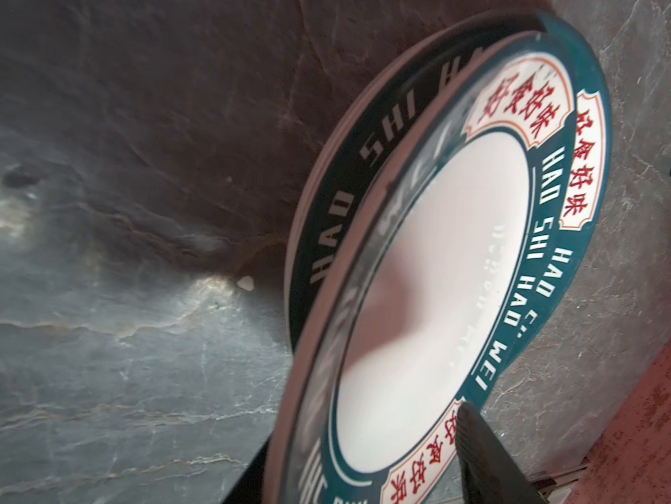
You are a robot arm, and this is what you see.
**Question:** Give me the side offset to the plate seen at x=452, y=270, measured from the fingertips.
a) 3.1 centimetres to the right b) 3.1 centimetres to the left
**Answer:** a

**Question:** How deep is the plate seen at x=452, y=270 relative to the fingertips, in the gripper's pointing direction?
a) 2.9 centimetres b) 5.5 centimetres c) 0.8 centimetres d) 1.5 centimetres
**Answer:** b

